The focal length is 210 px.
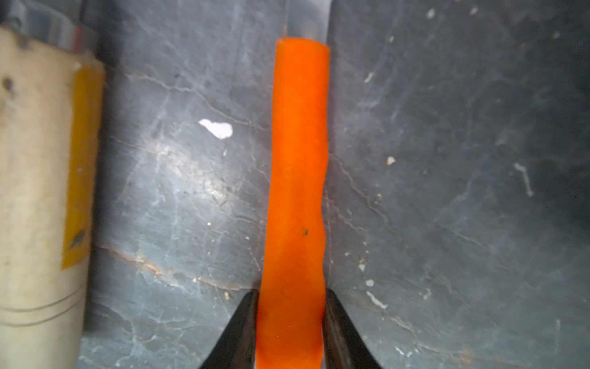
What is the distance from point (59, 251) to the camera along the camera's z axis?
0.219ft

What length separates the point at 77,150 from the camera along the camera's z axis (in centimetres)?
6.1

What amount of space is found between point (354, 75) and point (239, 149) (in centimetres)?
4.6

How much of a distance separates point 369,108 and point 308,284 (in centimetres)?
6.1

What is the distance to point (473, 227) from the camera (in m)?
0.085

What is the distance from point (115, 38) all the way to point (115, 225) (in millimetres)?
64

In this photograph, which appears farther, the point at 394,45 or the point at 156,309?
the point at 156,309

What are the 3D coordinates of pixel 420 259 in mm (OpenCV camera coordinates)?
(57, 30, 89)

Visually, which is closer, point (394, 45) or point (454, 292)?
point (394, 45)

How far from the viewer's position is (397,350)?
0.347 ft

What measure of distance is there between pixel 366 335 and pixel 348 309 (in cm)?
1.9

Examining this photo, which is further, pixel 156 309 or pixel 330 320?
pixel 156 309

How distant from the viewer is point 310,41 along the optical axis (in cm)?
6.0

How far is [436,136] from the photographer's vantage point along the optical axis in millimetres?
74

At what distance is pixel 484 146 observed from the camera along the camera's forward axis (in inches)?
2.94

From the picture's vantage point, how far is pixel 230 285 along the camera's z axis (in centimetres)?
9.4

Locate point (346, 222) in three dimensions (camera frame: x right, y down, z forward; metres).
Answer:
(0.023, 0.014, 0.084)

